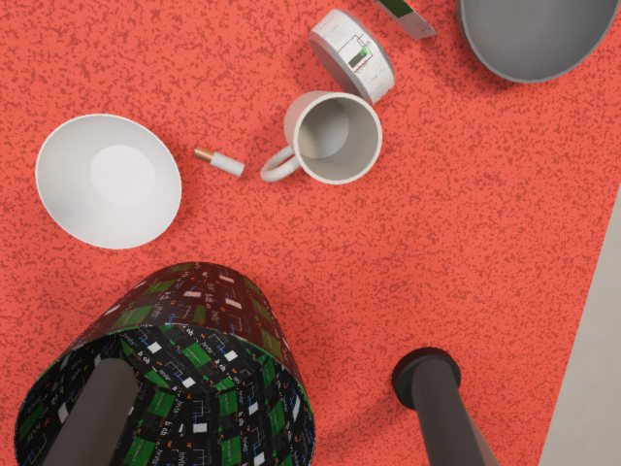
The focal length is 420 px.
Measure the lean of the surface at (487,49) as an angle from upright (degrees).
About 47°
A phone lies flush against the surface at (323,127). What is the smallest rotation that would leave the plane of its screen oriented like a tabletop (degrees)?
About 0°
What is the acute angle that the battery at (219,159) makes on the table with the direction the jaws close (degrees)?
About 25°
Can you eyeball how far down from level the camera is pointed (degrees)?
About 69°
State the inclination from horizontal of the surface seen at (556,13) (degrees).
About 40°
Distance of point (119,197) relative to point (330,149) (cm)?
About 22.2 cm
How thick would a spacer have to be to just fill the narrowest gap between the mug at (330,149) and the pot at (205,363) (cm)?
About 10.7 cm
